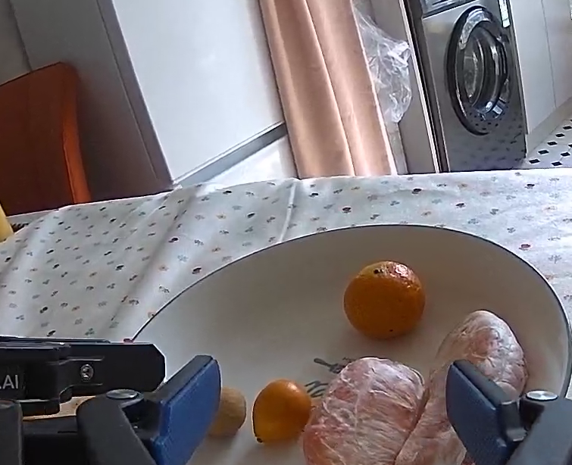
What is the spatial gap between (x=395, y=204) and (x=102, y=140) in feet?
3.02

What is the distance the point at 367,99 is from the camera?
131.1 centimetres

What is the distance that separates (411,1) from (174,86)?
79.7 centimetres

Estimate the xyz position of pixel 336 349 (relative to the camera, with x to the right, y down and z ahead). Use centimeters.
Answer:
(2.5, 5.9, 28.1)

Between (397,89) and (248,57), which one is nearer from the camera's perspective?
(248,57)

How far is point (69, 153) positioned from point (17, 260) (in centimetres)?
61.7

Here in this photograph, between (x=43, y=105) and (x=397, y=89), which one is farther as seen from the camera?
(x=397, y=89)

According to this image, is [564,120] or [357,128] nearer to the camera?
[357,128]

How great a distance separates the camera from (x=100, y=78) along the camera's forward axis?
1.09 meters

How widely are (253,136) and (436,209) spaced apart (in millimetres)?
862

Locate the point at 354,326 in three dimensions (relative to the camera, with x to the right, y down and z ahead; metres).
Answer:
(0.034, 0.047, 0.280)

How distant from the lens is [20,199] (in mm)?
1200

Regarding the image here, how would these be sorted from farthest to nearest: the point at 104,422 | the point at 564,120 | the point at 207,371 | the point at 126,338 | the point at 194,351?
the point at 564,120 → the point at 126,338 → the point at 194,351 → the point at 207,371 → the point at 104,422

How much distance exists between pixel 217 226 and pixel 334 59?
34.99 inches

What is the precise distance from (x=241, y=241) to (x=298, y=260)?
0.416ft

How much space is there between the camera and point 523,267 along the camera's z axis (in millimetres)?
241

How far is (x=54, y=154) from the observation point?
1.11 meters

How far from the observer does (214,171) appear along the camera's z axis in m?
1.15

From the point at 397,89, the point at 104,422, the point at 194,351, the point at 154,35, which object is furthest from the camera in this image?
the point at 397,89

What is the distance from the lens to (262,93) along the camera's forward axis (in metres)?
1.21

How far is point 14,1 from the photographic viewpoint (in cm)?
124.2

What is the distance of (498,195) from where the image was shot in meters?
0.39

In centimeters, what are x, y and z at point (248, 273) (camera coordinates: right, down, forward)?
(-2.1, 2.3, 31.6)
